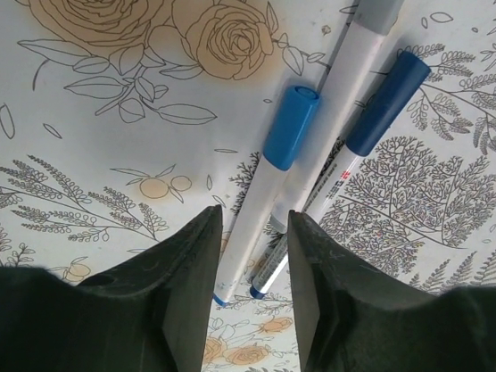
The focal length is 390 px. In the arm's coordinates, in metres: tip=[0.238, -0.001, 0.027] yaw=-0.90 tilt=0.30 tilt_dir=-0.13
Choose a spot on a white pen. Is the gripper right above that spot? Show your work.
White pen: at (299, 103)
Going straight down, the gripper lands at: (242, 187)
Error right in the picture ≈ 0.018 m
Error up in the picture ≈ 0.044 m
Picture right, in the arm's axes = (cos(yaw), sin(yaw)) = (cos(-0.90), sin(-0.90)) = (0.622, -0.783)
Picture up, in the arm's axes = (-sin(yaw), cos(yaw)) = (0.783, 0.622)
Move = error right × picture right + error up × picture up = 0.018 × (0.622, -0.783) + 0.044 × (0.783, 0.622) = (0.046, 0.013) m
Goal = tip + move = (0.238, -0.001) + (0.046, 0.013) = (0.284, 0.012) m
Distance to move = √(0.046² + 0.013²) = 0.048 m
Lined up (within 0.02 m)? 0.048 ≥ 0.02, so no
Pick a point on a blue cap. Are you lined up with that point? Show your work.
Blue cap: at (409, 71)
Going straight down, the gripper lands at: (242, 187)
Error right in the picture ≈ 0.057 m
Error up in the picture ≈ 0.053 m
Picture right, in the arm's axes = (cos(yaw), sin(yaw)) = (cos(-0.90), sin(-0.90)) = (0.622, -0.783)
Picture up, in the arm's axes = (-sin(yaw), cos(yaw)) = (0.783, 0.622)
Move = error right × picture right + error up × picture up = 0.057 × (0.622, -0.783) + 0.053 × (0.783, 0.622) = (0.077, -0.012) m
Goal = tip + move = (0.238, -0.001) + (0.077, -0.012) = (0.315, -0.013) m
Distance to move = √(0.077² + (-0.012)²) = 0.078 m
Lined up (within 0.02 m)? 0.078 ≥ 0.02, so no
